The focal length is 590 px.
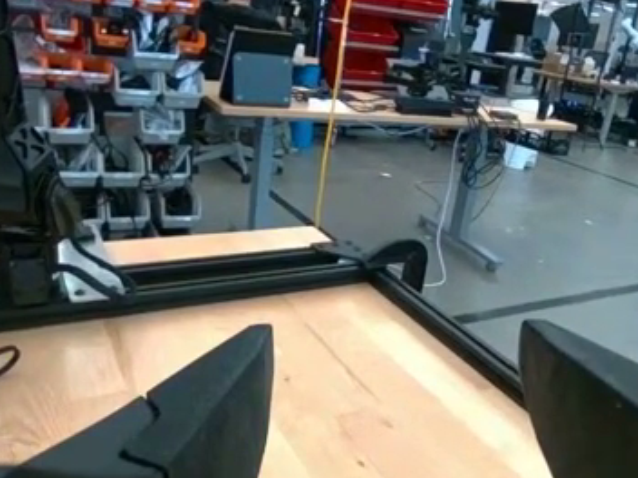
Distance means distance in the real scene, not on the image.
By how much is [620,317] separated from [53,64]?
2620 mm

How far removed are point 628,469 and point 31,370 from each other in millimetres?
496

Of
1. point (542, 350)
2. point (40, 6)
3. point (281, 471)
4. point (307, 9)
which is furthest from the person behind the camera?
point (307, 9)

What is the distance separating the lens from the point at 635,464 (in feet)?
0.227

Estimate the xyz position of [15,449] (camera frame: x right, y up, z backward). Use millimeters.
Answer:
(-204, -142, -395)

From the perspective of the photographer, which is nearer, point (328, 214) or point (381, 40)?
point (328, 214)

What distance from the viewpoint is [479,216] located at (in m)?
3.793

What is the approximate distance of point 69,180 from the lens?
6.808 ft

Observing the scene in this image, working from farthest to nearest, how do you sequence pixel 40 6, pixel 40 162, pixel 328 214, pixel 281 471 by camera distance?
pixel 328 214 → pixel 40 6 → pixel 40 162 → pixel 281 471

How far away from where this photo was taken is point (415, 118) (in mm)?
2425

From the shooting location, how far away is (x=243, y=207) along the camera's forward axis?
3358 millimetres

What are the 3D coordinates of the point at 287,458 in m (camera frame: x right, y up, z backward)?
(-0.022, -0.157, -0.414)

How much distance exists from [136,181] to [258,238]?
1.548 meters

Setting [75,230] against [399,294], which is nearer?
[75,230]

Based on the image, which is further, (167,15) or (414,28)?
(414,28)

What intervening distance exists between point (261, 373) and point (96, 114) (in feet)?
7.171

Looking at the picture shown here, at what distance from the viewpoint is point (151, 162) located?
2.215m

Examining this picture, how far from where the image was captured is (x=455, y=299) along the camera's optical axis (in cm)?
262.0

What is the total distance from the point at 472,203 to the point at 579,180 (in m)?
2.500

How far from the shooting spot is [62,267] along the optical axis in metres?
0.556

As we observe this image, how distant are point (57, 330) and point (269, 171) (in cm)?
221.4

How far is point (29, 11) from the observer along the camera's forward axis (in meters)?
1.886

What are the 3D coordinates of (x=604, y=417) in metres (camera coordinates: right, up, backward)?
(0.038, -0.024, -0.075)
